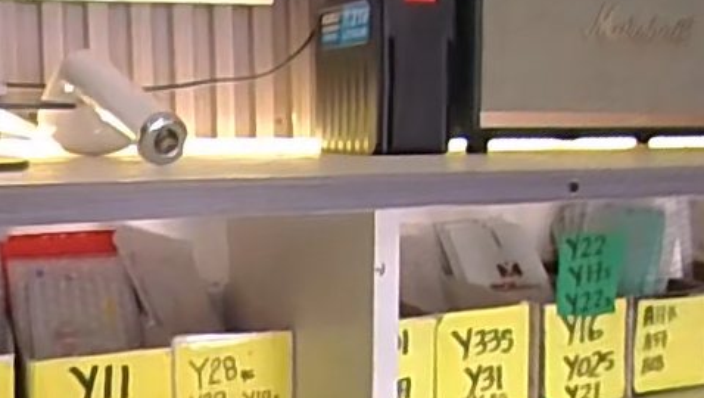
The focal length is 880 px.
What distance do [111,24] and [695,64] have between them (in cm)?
51.1

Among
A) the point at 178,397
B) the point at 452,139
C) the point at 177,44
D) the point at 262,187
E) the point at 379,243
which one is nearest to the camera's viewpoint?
the point at 262,187

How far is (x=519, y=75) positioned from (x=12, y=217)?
1.462ft

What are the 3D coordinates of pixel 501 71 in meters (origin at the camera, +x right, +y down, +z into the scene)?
(0.118, -0.101, 0.699)

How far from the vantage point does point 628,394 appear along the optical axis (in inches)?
30.35

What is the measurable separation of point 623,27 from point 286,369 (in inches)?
15.18

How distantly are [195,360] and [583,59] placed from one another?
1.280 feet

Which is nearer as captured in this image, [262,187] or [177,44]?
[262,187]

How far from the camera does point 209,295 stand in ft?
2.584

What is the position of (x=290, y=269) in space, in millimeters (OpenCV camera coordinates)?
(-46, 53, 667)

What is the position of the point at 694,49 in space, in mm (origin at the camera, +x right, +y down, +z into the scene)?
(290, -127, 754)

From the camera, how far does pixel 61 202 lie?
1.273 ft

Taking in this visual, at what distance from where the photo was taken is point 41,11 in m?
0.752

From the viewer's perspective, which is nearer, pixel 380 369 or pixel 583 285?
pixel 380 369

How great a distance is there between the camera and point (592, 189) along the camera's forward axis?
489 mm

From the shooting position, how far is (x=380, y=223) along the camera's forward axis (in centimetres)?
52.8

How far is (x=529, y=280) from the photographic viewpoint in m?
0.851

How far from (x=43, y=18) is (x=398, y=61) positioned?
324 mm

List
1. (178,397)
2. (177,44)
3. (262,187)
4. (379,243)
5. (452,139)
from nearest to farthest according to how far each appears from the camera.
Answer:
(262,187), (379,243), (178,397), (452,139), (177,44)

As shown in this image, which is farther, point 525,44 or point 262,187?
point 525,44

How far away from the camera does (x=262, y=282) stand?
2.350 ft

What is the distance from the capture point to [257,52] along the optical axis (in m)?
0.830

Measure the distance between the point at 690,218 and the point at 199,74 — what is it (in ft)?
1.735
